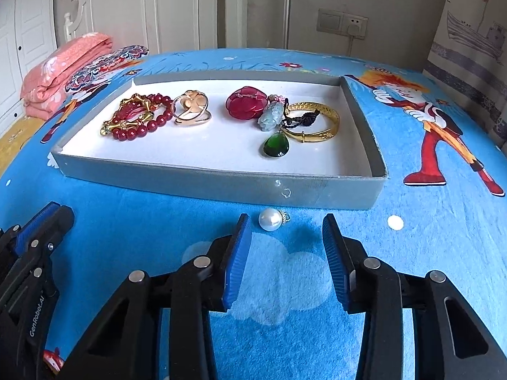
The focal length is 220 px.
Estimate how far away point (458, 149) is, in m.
0.214
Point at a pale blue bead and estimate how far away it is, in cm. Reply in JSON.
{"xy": [272, 116], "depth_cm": 19.4}
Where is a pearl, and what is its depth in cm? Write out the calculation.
Position in the image: (270, 218)
Opposite edges: (259, 224), (281, 214)
Size in pixels = √((281 - 259)² + (224 - 214)²) = 24 px
Physical size ≈ 1.4 cm
Distance from the camera = focal length · physical size / size in pixels = 220 · 1.4 / 24 = 12.8 cm
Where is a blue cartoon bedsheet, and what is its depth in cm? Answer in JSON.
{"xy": [454, 210], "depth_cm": 14.4}
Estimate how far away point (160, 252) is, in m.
0.110
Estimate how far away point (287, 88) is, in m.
0.253
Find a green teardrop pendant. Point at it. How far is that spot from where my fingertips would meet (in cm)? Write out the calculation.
Where the fingertips would meet: at (288, 227), depth ≈ 12.9 cm
Green teardrop pendant: at (276, 145), depth ≈ 17.6 cm
Forward = object depth - fingertip depth = 17.6 - 12.9 = 4.7 cm
Right of the fingertips ≈ -0.9 cm
Down from the fingertips ≈ -5.3 cm
Straight-line distance = √(forward² + right² + down²) = √(4.7² + (-0.9)² + (-5.3)²) = 7.1 cm
